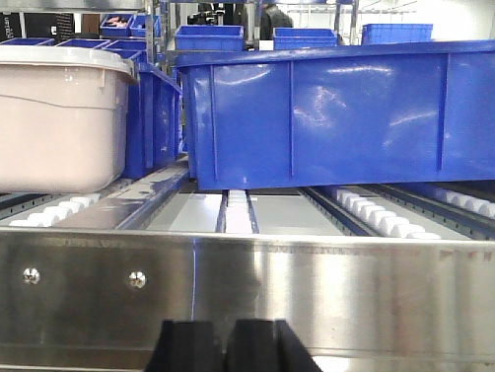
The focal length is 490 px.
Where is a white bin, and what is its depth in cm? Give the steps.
Location: (7, 118)
Edge pixels: (19, 46), (19, 190)
Size in the image = 190 - 46 = 144 px
Physical size ≈ 14.9 cm
Depth = focal length × physical size / size in the image = 490 × 14.9 / 144 = 50.7 cm
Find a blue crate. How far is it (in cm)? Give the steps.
Location: (358, 114)
Edge pixels: (355, 46), (360, 182)
Size in the image = √((360 - 355)² + (182 - 46)²) = 136 px
Physical size ≈ 17.0 cm
Depth = focal length × physical size / size in the image = 490 × 17.0 / 136 = 61.2 cm
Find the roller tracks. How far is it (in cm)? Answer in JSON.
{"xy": [51, 211], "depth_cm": 47.5}
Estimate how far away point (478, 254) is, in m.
0.245
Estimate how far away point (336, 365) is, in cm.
25.9
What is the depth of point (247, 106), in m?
0.614
